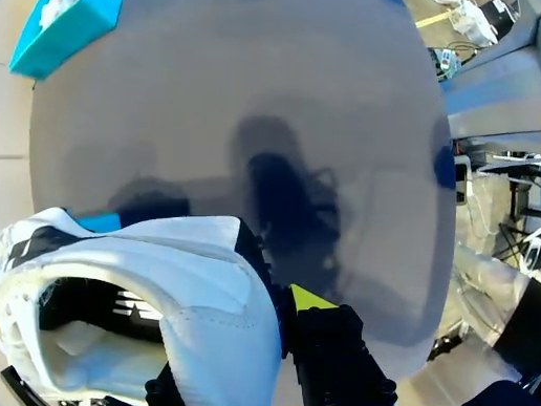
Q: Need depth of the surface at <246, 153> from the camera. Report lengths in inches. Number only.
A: 12.5
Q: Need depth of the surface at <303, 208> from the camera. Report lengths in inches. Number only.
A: 13.0
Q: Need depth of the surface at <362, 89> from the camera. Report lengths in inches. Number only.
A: 12.1
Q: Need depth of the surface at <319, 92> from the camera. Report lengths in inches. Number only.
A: 12.1
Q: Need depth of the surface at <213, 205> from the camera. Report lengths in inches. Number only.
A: 12.9
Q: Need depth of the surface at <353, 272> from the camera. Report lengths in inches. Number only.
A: 13.7
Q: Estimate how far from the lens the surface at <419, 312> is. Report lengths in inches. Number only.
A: 14.5
